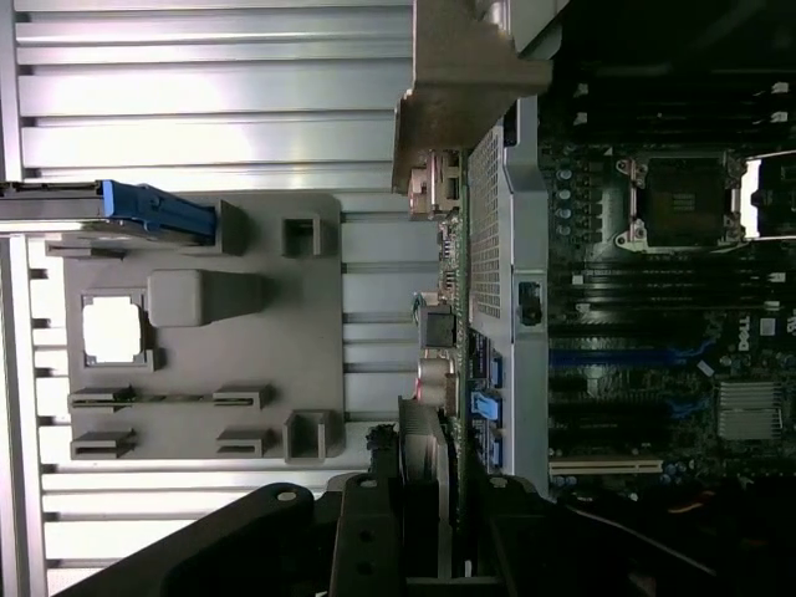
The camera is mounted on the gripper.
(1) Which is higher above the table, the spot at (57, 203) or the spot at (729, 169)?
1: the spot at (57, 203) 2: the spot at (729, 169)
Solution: 1
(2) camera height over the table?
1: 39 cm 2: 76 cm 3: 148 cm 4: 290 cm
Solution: 1
